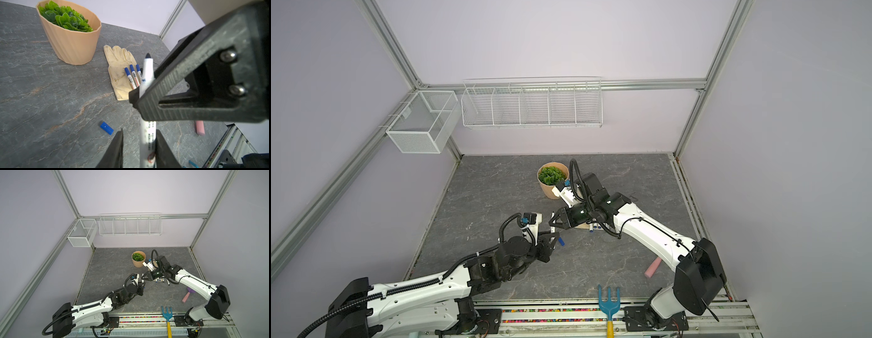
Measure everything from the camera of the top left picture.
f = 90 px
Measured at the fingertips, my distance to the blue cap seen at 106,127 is 166 mm.
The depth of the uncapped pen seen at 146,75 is 72 mm.
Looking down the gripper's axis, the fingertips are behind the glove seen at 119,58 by 337 mm.
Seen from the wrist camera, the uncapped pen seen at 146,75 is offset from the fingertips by 9 mm right.
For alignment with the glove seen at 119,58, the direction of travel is left.
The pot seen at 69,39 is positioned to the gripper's left.
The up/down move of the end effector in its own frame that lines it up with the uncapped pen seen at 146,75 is 60 mm up.
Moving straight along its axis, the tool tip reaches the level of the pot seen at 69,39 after 181 mm.
